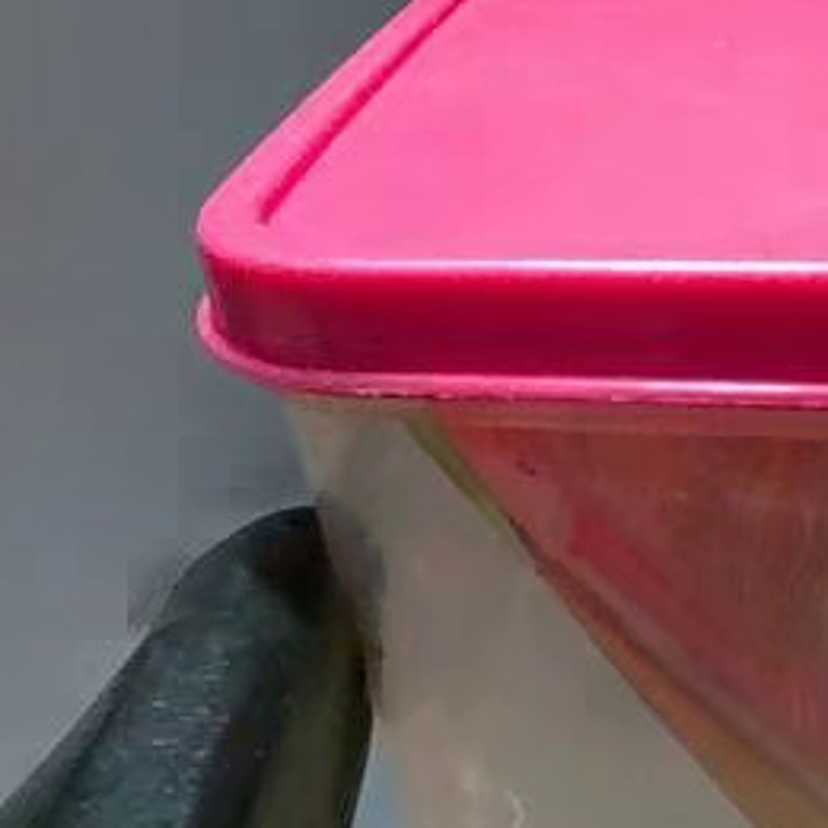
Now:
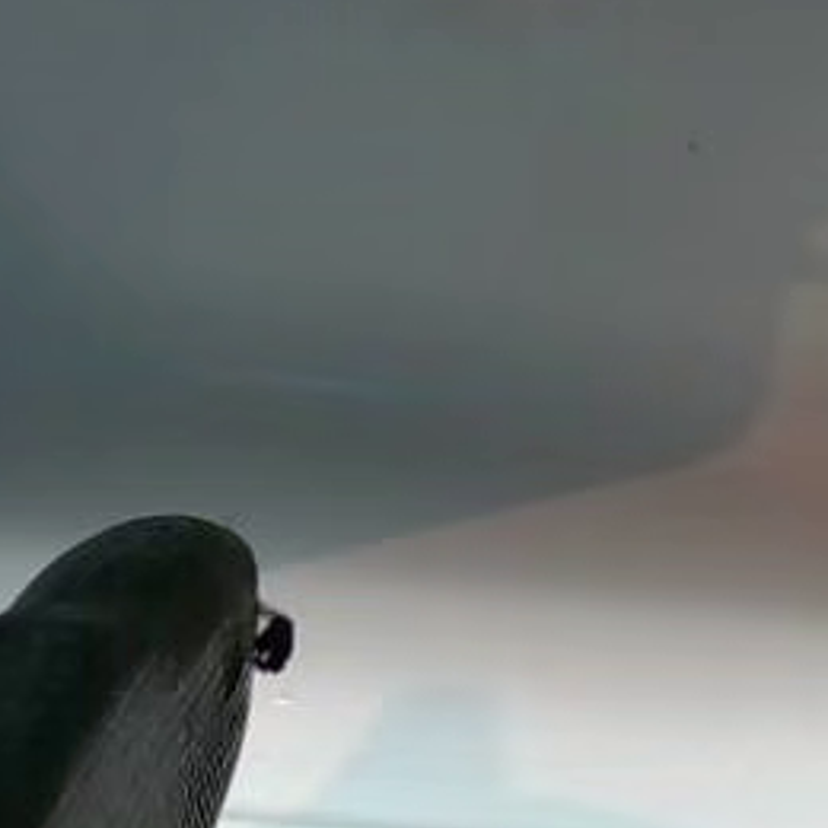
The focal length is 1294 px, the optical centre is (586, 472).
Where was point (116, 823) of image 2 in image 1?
on the gripper
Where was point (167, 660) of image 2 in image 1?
on the gripper
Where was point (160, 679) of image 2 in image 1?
on the gripper
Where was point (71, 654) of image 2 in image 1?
on the gripper
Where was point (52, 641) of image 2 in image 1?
on the gripper
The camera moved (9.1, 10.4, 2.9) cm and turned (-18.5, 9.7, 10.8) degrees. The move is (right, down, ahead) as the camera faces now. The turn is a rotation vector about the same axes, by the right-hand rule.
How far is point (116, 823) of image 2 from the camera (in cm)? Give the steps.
Match in image 1: it moves with the camera, so can't triangulate
Depth ≈ 7.2 cm
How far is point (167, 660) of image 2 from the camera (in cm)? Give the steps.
Match in image 1: it moves with the camera, so can't triangulate
Depth ≈ 8.0 cm
